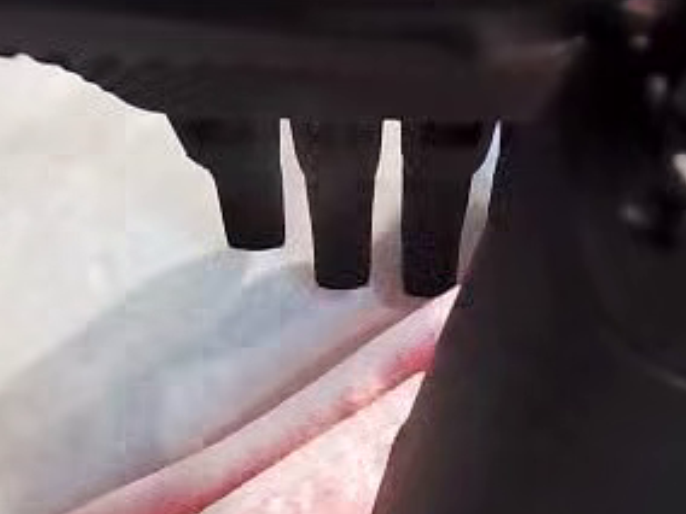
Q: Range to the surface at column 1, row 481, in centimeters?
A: 25 centimeters
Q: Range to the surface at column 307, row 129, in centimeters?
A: 12 centimeters
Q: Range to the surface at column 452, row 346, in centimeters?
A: 7 centimeters
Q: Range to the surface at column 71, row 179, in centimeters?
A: 22 centimeters
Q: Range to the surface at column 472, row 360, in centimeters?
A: 7 centimeters
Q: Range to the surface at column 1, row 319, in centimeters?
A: 23 centimeters
